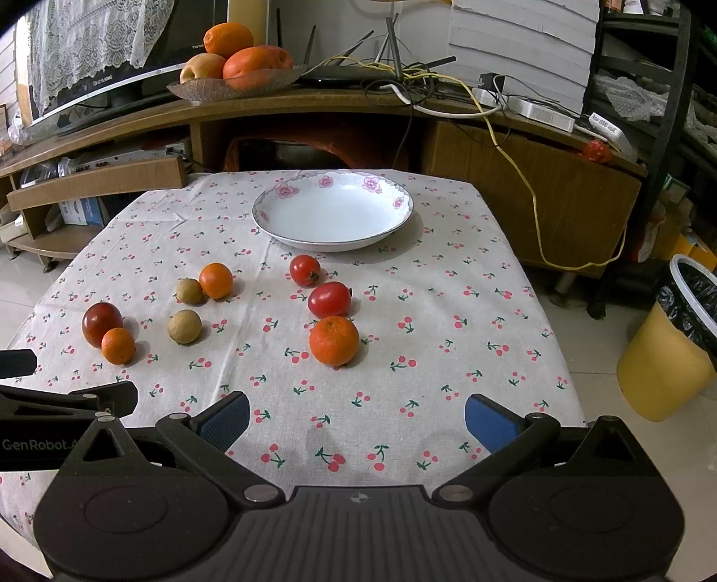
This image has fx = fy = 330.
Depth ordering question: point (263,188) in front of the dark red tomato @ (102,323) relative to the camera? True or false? false
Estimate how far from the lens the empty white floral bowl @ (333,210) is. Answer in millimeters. approx. 391 millimeters
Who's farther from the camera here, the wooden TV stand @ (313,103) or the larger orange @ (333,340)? the wooden TV stand
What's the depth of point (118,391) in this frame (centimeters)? approx. 13.4 centimeters
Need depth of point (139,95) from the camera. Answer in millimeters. approx. 611 millimeters
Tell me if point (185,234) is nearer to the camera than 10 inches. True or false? false
